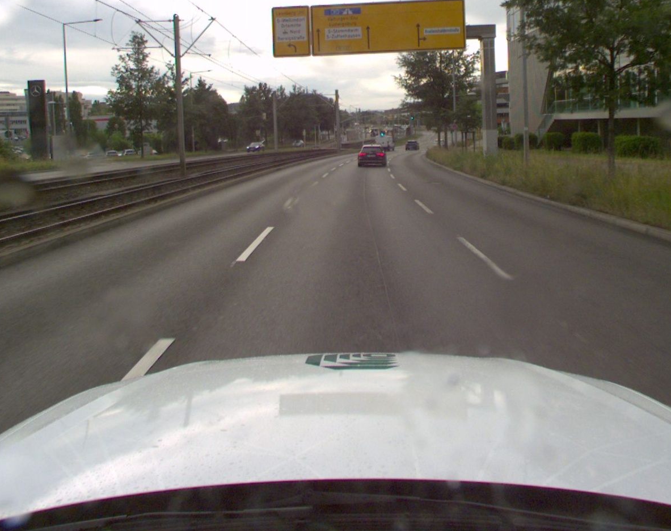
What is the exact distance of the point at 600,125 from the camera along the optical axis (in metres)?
39.2

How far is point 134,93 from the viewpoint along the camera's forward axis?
58478 millimetres

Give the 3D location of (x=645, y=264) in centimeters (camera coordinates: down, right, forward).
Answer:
(-2, 392, 705)

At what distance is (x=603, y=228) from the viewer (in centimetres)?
979

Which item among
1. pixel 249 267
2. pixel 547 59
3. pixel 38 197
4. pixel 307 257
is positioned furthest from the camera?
pixel 38 197

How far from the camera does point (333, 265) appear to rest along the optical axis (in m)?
7.21

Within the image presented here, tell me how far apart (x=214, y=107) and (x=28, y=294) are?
7397 cm

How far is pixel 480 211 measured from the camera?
12.4 metres

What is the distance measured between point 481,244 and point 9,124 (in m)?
47.2

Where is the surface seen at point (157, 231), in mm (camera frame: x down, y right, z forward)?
(-599, -3109, 9770)

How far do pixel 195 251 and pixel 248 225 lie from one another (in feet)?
8.37

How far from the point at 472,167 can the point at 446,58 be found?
76.3 ft

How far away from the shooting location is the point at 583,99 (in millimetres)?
13235

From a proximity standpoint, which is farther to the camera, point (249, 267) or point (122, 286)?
point (249, 267)

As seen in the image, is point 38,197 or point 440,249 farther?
point 38,197

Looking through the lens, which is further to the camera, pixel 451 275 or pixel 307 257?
pixel 307 257

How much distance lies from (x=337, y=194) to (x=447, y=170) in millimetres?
14180

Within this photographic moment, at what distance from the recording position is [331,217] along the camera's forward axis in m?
11.6

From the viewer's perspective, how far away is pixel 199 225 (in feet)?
34.9

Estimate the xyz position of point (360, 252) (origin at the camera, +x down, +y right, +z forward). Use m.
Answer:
(-0.21, 0.36, 7.98)

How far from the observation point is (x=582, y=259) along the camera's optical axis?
734cm

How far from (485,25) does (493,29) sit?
1.63 ft

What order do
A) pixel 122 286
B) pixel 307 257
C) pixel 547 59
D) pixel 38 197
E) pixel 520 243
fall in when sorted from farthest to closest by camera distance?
pixel 38 197
pixel 547 59
pixel 520 243
pixel 307 257
pixel 122 286
